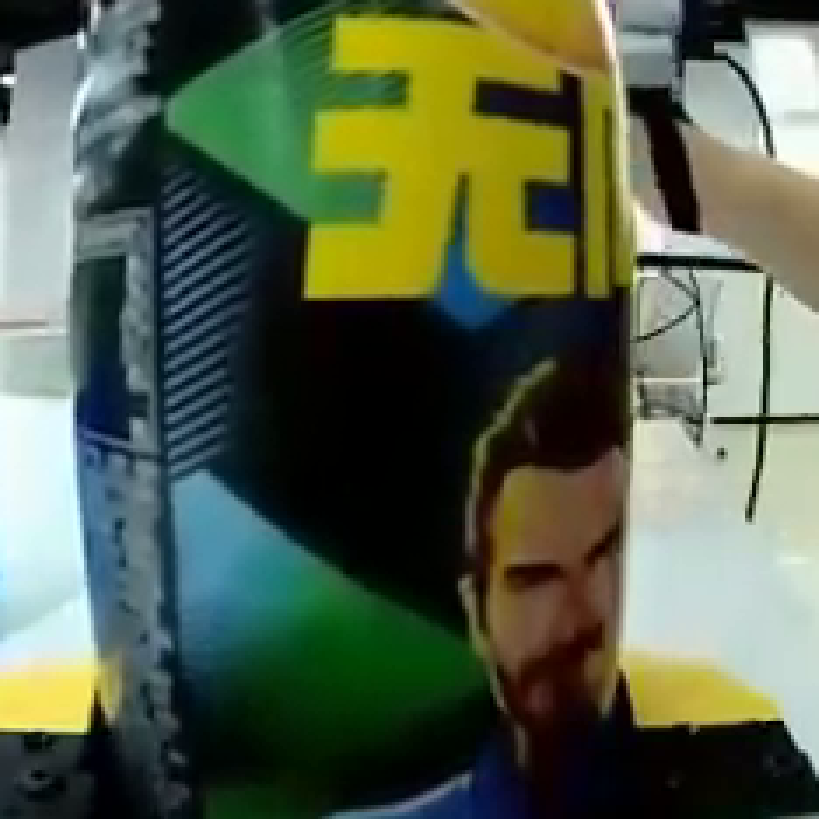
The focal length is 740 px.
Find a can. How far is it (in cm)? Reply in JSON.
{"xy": [355, 239], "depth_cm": 5.7}
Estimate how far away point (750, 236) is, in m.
0.392
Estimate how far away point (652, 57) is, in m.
0.371
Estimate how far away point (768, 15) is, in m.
4.144
